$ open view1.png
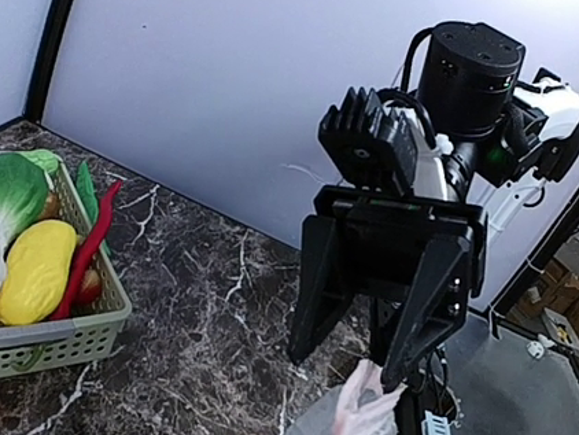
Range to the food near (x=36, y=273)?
approx. 14 inches
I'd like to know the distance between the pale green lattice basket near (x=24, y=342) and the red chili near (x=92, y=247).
approx. 5 inches
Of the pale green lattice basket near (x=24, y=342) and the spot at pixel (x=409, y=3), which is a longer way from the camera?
the spot at pixel (x=409, y=3)
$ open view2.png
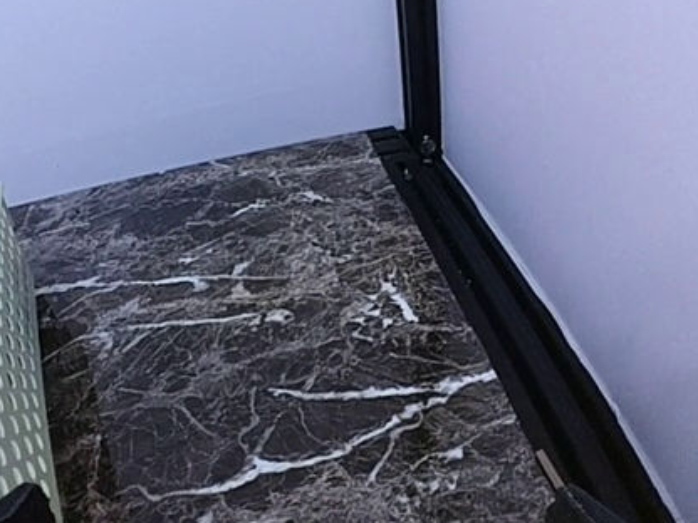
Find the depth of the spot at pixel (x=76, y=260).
approx. 16 inches
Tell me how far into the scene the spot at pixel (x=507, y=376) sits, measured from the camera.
approx. 12 inches
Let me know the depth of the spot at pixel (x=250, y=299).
approx. 14 inches
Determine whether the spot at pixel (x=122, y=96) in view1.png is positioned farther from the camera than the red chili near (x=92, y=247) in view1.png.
yep
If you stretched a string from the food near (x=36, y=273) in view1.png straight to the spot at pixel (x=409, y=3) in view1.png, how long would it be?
approx. 25 inches
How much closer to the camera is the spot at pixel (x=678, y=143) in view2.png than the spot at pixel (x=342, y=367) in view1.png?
16 inches
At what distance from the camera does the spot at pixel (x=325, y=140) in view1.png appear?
approx. 8 inches
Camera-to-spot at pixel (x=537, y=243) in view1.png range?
approx. 32 inches
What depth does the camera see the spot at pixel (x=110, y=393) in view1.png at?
approx. 17 inches
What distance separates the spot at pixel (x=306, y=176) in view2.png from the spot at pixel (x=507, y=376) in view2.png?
approx. 9 inches
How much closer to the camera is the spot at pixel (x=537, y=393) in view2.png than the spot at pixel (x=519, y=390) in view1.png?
17 inches
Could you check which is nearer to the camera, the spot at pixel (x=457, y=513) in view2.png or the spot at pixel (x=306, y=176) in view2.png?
the spot at pixel (x=457, y=513) in view2.png
